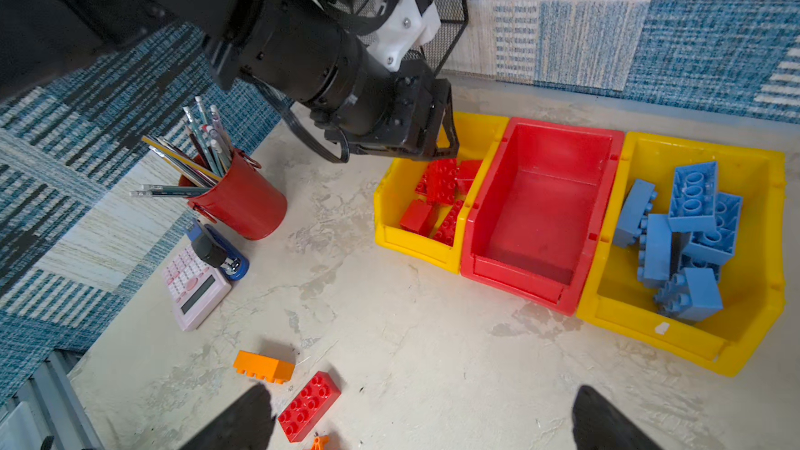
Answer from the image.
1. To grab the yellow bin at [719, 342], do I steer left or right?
right
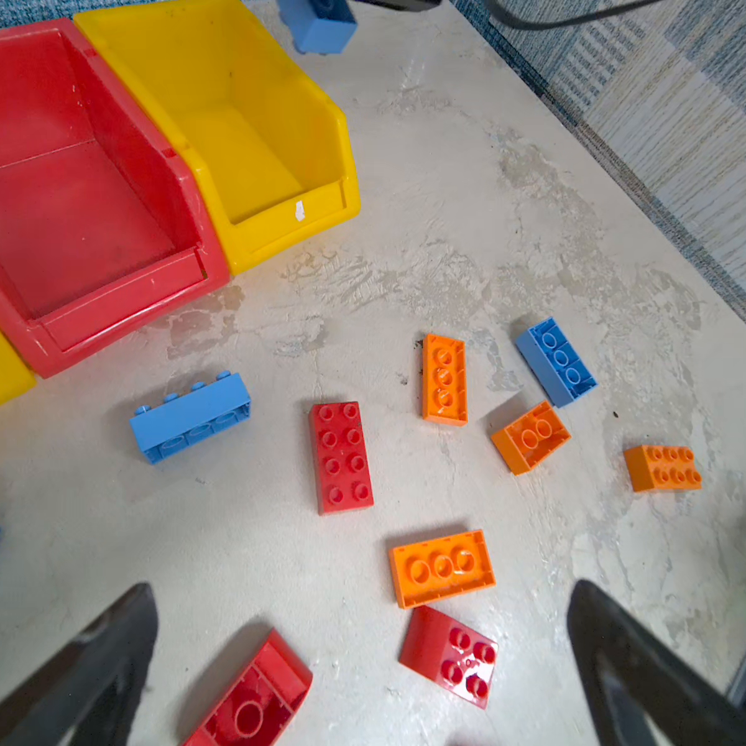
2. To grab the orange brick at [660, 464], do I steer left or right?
right
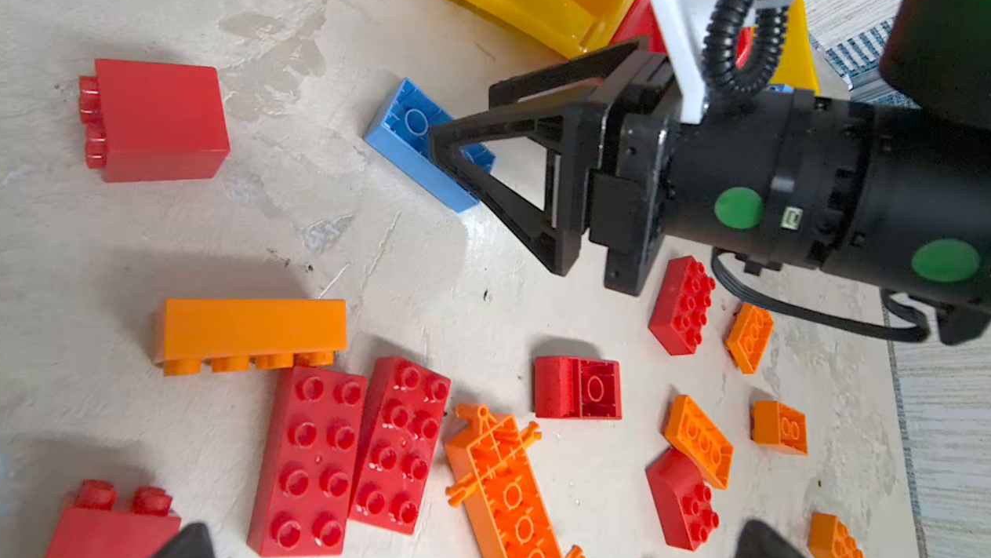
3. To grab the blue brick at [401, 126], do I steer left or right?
left
